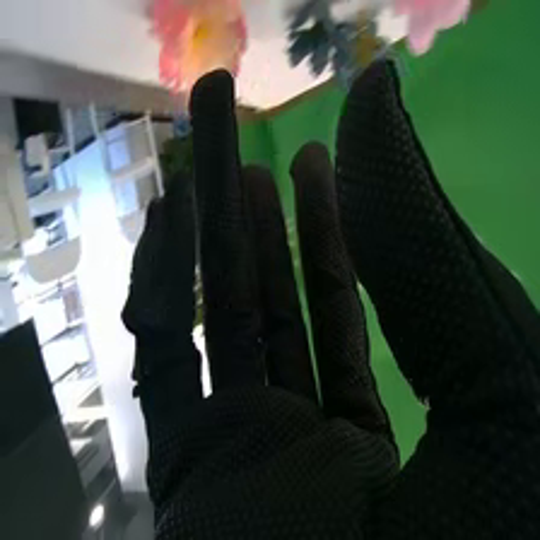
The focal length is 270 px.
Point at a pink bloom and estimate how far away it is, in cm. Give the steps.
Position in the image: (198, 37)
Edge pixels: (162, 47), (244, 47)
Apparent size = 244 − 162 = 82 px
Real size ≈ 3.7 cm
Depth = focal length × real size / apparent size = 270 × 3.7 / 82 = 12.2 cm
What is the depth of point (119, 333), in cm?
283.4
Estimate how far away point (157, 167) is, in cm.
252.6
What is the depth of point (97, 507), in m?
3.221
